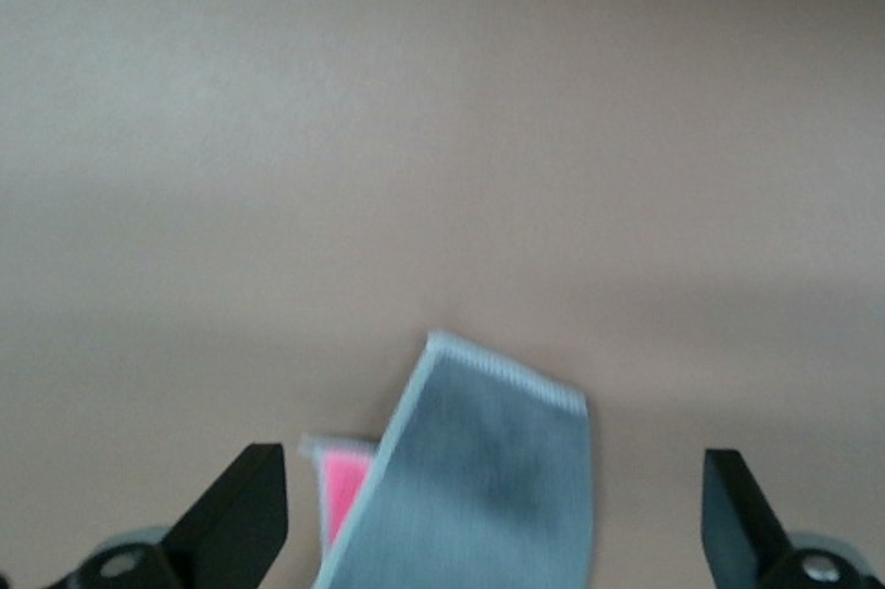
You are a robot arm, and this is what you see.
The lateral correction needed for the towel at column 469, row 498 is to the left.
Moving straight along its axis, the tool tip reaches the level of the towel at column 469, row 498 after 6.0 in.
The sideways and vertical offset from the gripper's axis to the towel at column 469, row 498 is 0.9 in to the left and 3.6 in down.
